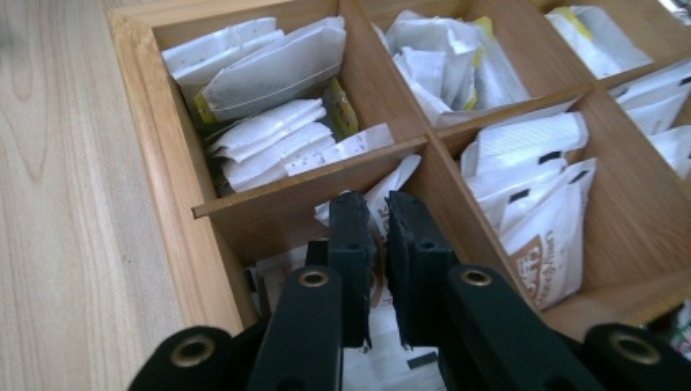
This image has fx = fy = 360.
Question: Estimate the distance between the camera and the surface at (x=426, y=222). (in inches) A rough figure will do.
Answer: ~3 inches

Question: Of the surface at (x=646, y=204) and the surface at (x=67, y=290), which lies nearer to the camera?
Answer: the surface at (x=646, y=204)

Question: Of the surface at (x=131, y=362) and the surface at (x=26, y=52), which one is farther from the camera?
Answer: the surface at (x=26, y=52)

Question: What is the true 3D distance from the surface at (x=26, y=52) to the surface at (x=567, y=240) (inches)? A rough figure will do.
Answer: ~11 inches

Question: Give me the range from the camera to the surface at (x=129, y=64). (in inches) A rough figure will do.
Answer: ~4 inches

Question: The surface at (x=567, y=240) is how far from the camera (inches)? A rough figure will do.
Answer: ~5 inches

